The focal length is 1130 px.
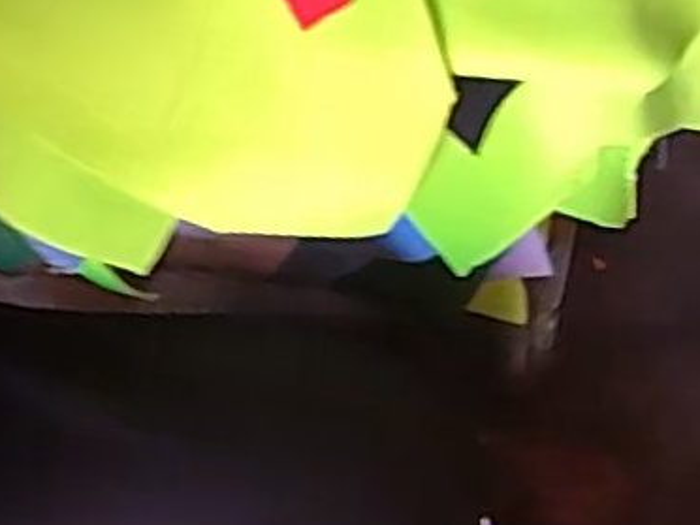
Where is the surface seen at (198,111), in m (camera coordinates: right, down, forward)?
(-0.034, -0.034, 0.263)

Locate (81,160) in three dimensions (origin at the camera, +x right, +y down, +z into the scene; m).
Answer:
(-0.062, -0.023, 0.271)

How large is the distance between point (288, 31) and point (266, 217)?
5.0 cm

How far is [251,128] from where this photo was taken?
26.5cm

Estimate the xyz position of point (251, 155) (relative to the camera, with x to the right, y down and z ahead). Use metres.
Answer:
(-0.023, -0.024, 0.269)

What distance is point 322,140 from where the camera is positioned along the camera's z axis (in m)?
0.266

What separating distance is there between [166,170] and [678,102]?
0.426 ft

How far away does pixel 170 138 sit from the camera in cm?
26.7

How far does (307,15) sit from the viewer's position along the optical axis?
252mm

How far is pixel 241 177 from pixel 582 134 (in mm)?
87

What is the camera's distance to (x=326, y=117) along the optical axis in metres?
0.263

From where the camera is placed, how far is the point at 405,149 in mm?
271

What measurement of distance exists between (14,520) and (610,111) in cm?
17.9

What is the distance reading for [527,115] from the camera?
0.283 m

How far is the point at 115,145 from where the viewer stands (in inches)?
10.55

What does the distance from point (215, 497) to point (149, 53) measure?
106 mm

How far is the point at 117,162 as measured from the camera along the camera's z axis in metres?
0.271
